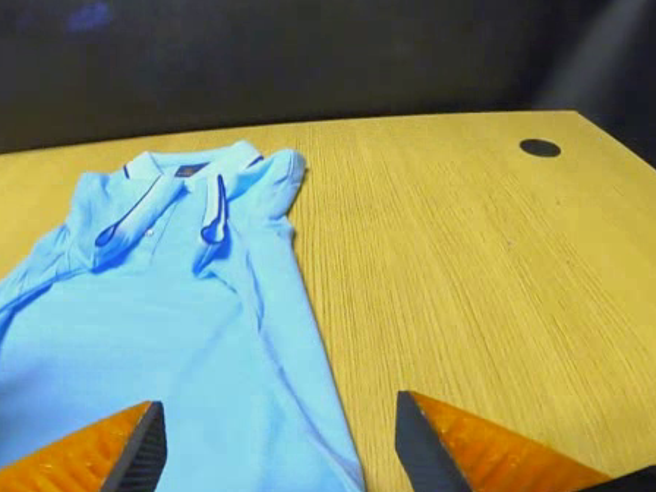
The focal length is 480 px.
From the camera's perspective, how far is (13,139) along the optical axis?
23.60 inches

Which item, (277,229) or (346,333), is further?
(277,229)

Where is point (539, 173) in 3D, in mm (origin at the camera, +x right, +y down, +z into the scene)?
(244, -88, 491)

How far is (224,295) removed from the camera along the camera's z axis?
354 millimetres

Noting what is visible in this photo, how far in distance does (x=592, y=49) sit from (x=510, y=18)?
0.596 feet

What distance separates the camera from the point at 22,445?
22.8 cm

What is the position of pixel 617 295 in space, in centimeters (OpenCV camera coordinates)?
(23.5, 5.0, 32.5)

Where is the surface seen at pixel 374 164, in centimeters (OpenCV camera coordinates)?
(5.4, -10.5, 52.9)

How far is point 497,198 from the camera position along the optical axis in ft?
1.49

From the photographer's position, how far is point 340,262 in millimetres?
383

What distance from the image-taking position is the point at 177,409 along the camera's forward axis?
0.27 metres

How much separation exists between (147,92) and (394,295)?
487 millimetres

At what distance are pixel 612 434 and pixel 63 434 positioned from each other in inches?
13.47

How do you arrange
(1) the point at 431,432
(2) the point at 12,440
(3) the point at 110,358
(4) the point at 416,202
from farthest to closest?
(4) the point at 416,202
(3) the point at 110,358
(2) the point at 12,440
(1) the point at 431,432

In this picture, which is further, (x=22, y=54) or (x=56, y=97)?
(x=56, y=97)

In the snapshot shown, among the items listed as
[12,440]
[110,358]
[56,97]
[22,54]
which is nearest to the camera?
[12,440]

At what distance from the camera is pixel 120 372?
0.949 ft

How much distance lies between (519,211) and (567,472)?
374 mm

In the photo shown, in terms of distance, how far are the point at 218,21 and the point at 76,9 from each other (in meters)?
0.20

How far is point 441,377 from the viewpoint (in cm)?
28.2

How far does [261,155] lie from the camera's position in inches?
21.41

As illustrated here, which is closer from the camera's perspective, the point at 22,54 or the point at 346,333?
the point at 346,333

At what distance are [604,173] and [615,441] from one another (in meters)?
0.38
